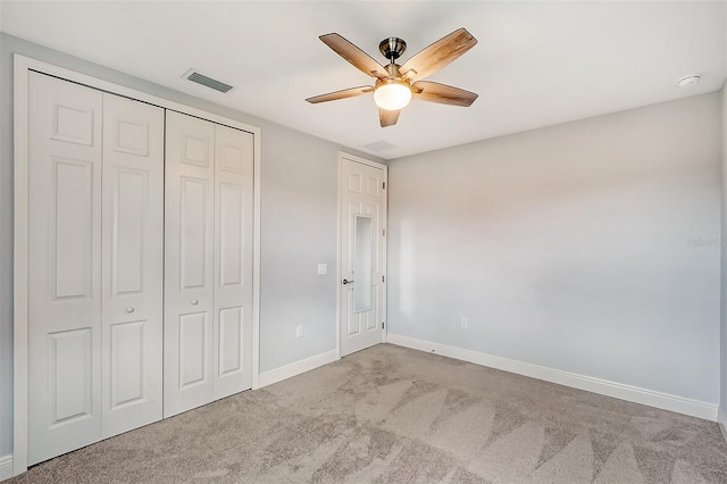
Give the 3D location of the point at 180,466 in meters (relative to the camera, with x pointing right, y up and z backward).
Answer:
(-1.13, -1.38, -2.05)

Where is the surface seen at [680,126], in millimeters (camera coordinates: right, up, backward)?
(2635, 957, -2766)

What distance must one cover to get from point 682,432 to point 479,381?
1.48 meters

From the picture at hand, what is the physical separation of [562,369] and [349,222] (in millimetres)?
2763

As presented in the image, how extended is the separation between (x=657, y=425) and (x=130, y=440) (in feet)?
12.7

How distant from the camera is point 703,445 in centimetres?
228

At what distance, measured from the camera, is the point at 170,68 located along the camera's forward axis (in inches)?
92.3

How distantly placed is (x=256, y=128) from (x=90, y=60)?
1253 mm

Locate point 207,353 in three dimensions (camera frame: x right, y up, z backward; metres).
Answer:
(-1.34, -0.96, -2.85)

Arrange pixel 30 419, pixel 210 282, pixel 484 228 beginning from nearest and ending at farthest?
pixel 30 419
pixel 210 282
pixel 484 228

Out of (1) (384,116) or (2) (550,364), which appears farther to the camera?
(2) (550,364)

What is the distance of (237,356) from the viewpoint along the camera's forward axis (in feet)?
10.0

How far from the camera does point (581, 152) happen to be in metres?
3.21

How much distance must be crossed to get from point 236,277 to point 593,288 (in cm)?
332

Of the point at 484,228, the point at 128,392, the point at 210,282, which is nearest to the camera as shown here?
the point at 128,392

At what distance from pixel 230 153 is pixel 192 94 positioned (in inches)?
21.0

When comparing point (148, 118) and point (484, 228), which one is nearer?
point (148, 118)

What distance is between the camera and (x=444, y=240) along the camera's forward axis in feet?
13.7

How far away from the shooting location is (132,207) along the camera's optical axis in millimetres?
2424

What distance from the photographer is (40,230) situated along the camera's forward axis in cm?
206

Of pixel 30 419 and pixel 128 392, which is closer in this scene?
pixel 30 419

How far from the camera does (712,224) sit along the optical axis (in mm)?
2646

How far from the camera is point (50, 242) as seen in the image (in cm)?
210
